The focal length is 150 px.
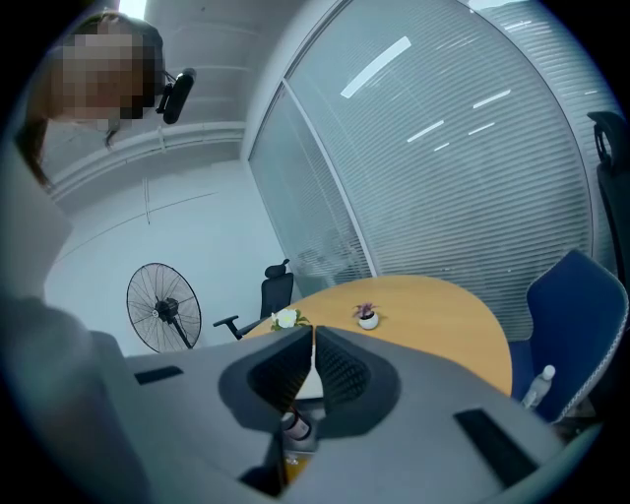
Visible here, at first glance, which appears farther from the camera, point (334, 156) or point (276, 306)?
point (276, 306)

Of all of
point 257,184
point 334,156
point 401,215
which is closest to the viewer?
point 401,215

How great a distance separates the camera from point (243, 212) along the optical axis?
167.4 cm

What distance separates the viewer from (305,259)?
1.415 meters

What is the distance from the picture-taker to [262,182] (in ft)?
5.057

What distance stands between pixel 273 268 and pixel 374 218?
108.1 centimetres

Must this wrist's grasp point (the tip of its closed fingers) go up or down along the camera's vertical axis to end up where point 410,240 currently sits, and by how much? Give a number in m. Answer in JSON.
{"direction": "up", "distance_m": 0.108}

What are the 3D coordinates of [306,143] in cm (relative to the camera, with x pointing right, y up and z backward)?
(-8.1, 75.3, -89.2)

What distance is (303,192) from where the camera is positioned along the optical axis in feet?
3.609

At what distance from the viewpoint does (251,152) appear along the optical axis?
1.485 metres

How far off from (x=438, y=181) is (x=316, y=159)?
0.729m

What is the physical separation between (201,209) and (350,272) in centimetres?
177.2

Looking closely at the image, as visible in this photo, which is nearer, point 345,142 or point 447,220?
point 447,220

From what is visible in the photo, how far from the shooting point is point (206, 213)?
1.463 meters

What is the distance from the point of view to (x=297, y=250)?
146.1 centimetres

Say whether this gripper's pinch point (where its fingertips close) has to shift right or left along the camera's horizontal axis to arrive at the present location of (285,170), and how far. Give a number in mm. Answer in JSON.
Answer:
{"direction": "left", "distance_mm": 269}

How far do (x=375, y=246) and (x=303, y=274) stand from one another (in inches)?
36.09

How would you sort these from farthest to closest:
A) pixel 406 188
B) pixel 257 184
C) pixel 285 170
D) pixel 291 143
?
pixel 257 184
pixel 285 170
pixel 291 143
pixel 406 188

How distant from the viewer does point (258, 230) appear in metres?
1.715

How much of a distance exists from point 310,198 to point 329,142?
1.350 ft

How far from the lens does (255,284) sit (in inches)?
62.79

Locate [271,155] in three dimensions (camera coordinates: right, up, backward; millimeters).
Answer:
(-449, 926, -1235)

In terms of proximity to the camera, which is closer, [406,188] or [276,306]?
[406,188]

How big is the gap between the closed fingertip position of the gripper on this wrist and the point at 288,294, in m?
1.195

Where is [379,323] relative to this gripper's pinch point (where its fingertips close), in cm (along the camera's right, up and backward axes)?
(21.0, -18.4, -34.0)

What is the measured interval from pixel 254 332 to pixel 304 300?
1.180 feet

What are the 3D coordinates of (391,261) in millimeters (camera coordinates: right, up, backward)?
(399, -51, -764)
